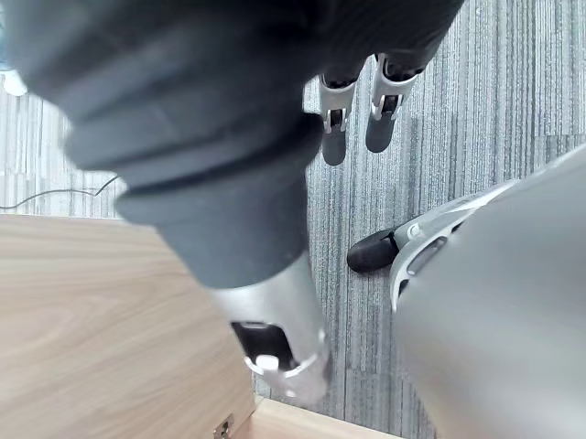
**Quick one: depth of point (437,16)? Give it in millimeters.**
68 millimeters.

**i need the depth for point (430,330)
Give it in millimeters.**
164 millimeters.

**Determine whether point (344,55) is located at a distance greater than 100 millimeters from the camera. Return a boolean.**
False

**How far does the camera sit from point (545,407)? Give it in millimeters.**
108 millimeters.

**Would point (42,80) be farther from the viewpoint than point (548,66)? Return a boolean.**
False

